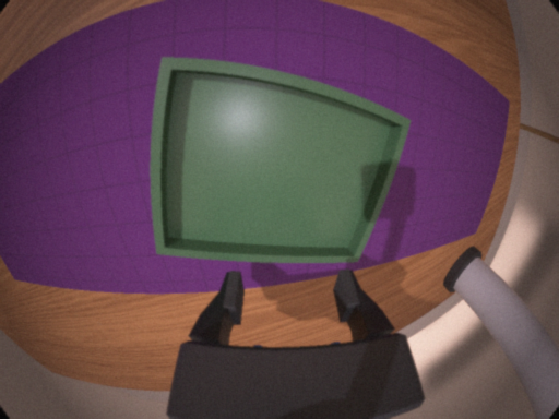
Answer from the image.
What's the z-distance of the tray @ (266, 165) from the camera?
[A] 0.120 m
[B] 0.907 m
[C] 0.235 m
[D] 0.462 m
[A] 0.120 m
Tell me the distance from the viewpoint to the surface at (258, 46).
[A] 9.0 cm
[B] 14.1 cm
[A] 9.0 cm
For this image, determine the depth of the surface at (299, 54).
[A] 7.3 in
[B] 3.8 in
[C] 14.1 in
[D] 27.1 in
[B] 3.8 in
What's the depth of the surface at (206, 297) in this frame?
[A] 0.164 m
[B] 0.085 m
[A] 0.164 m
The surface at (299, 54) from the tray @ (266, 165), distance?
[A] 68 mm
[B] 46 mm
[A] 68 mm
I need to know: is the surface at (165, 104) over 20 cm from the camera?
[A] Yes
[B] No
[B] No
